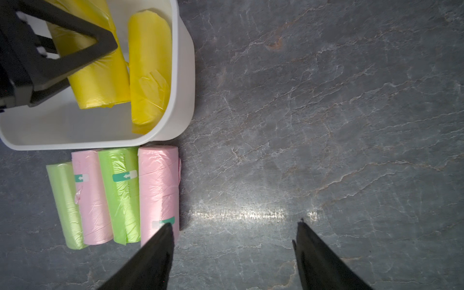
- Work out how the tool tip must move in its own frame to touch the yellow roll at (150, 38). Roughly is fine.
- Left: 92 mm, then up: 103 mm, then forward: 145 mm
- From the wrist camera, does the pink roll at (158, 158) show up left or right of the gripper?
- Left
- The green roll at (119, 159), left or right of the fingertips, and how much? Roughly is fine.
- Left: 151 mm
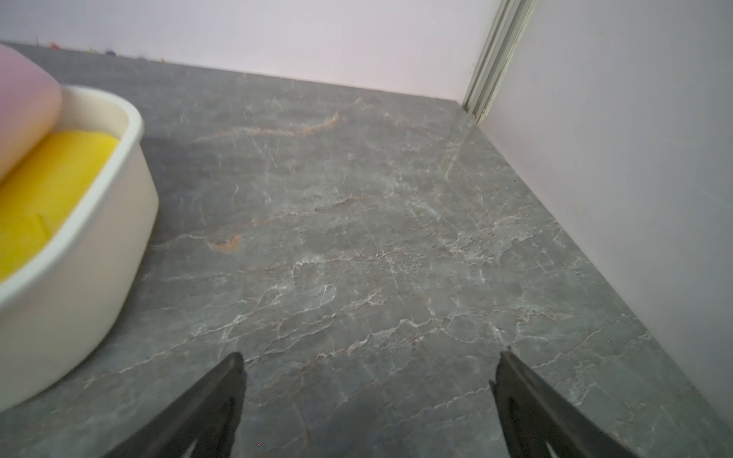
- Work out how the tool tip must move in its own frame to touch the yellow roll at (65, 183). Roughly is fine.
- Left: 162 mm, then up: 45 mm, then forward: 67 mm
